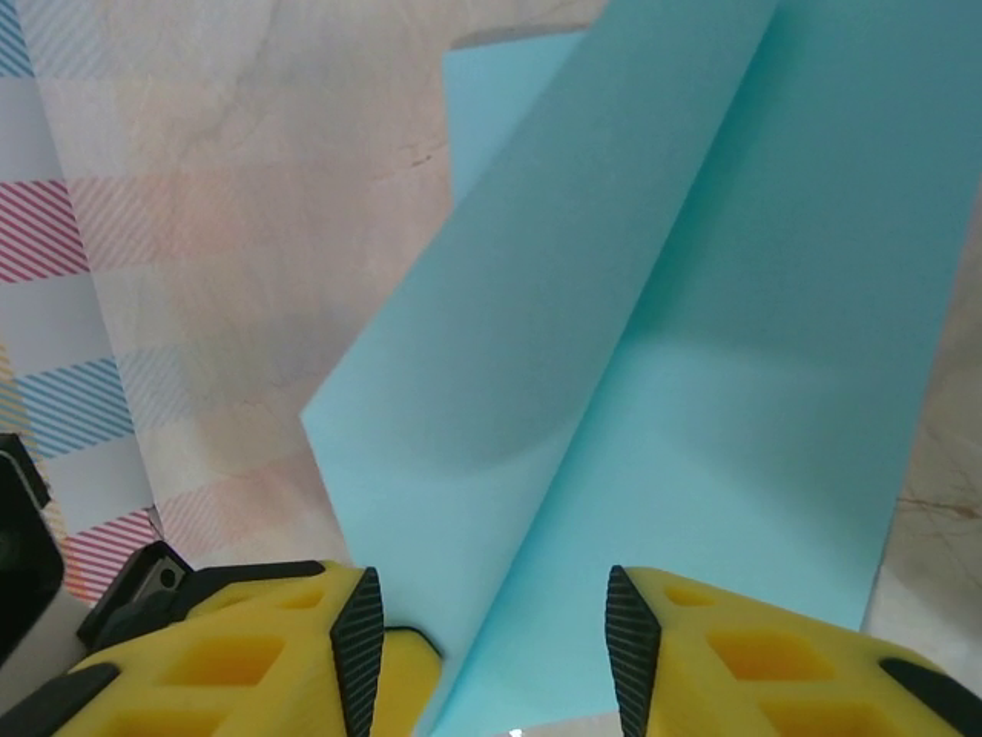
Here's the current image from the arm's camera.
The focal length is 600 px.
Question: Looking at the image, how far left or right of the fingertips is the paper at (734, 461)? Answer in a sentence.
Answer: The left/right gap between the gripper fingers and the paper at (734, 461) measures 4.3 centimetres right.

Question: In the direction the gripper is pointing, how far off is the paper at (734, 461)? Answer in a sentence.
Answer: The along-axis distance from the fingertips to the paper at (734, 461) works out to 2.0 centimetres.

